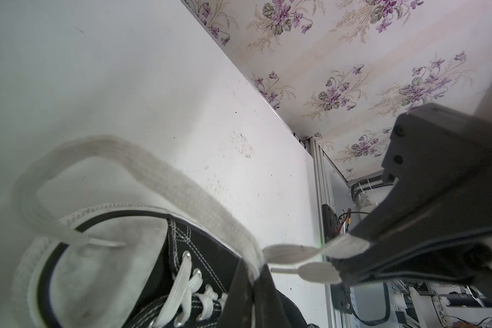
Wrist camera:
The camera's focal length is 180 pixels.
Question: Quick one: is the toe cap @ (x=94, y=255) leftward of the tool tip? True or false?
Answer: True

